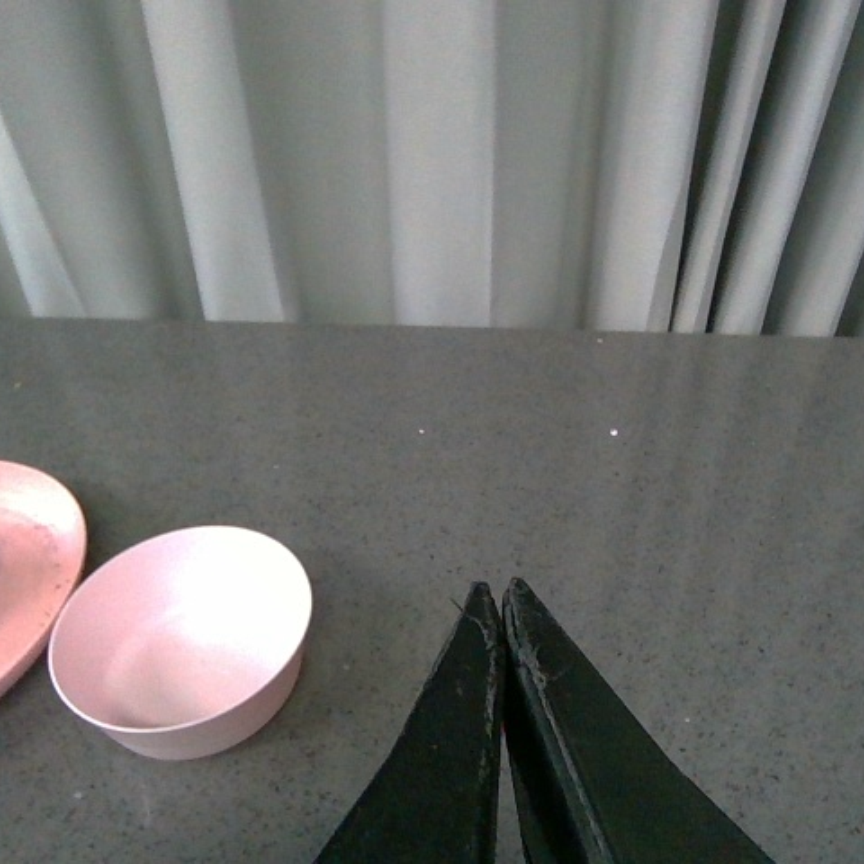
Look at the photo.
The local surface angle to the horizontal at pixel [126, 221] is 89 degrees.
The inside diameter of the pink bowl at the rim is 115 millimetres.
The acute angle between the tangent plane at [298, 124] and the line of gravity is 3 degrees.
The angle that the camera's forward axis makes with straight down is 54 degrees.
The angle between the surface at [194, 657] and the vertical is 89 degrees.
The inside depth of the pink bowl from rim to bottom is 39 millimetres.
